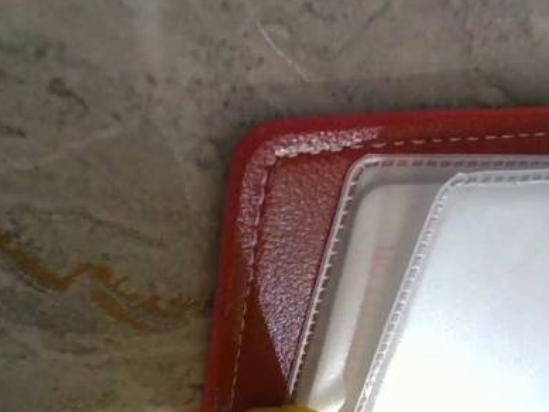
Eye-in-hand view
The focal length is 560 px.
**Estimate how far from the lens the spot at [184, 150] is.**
That's 0.061 meters.

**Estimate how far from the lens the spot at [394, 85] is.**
That's 0.071 meters.

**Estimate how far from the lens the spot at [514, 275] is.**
That's 0.101 meters.

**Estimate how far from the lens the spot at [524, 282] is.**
That's 0.105 meters.

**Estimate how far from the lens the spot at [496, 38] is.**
That's 0.075 meters.

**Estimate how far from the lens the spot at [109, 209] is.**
That's 0.060 meters.

